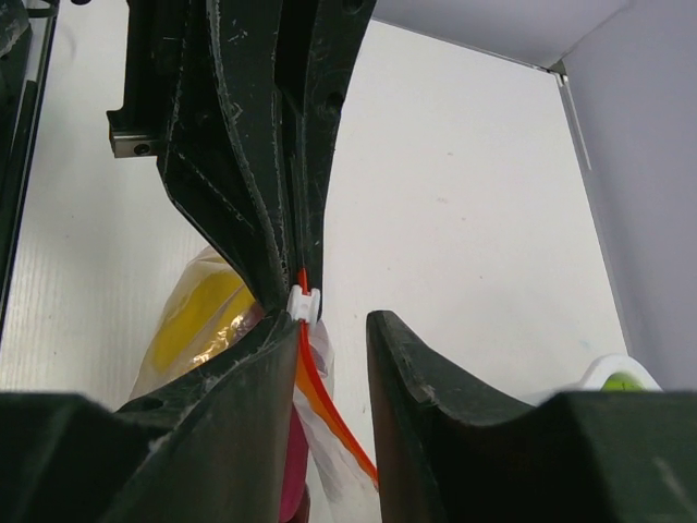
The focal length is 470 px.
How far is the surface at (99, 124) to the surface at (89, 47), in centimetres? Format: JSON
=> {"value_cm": 8.9}
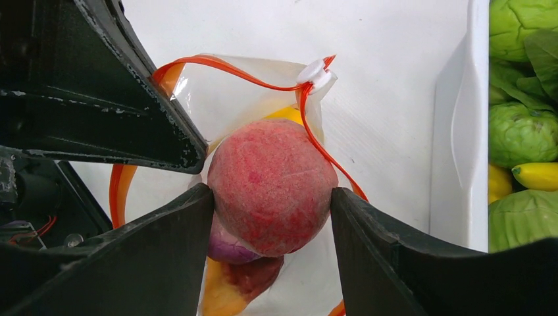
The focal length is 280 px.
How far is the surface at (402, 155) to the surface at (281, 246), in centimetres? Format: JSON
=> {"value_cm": 29.7}
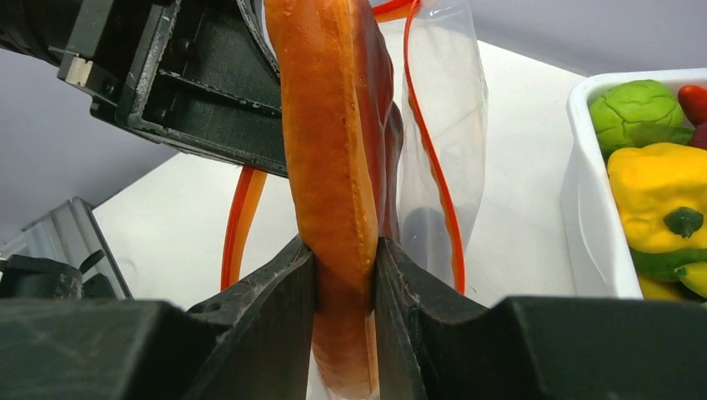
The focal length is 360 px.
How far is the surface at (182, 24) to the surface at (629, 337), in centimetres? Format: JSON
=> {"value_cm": 16.5}
